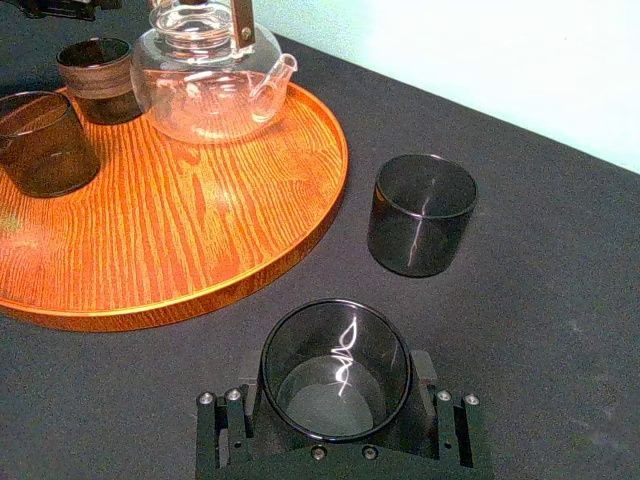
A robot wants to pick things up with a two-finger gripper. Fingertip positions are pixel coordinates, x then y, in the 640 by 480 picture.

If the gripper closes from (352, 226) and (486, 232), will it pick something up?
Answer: Yes

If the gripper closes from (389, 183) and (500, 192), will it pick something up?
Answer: No

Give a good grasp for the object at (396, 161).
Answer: [[357, 200], [481, 231]]

